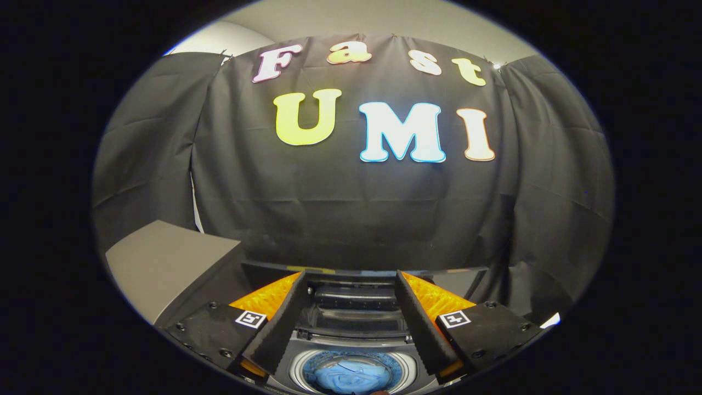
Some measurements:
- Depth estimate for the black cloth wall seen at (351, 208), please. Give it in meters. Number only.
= 0.768
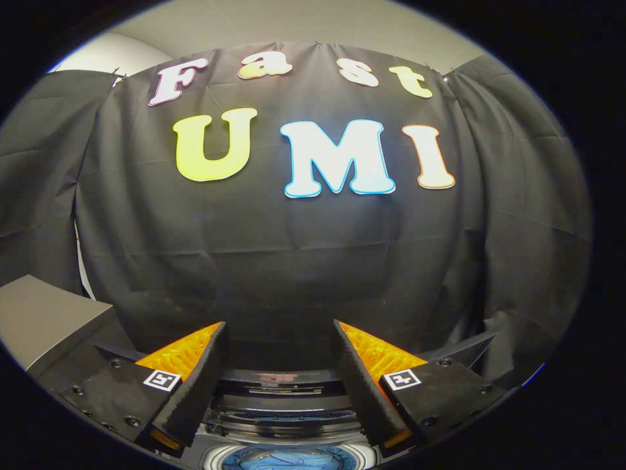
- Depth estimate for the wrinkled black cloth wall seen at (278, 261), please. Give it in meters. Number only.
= 0.675
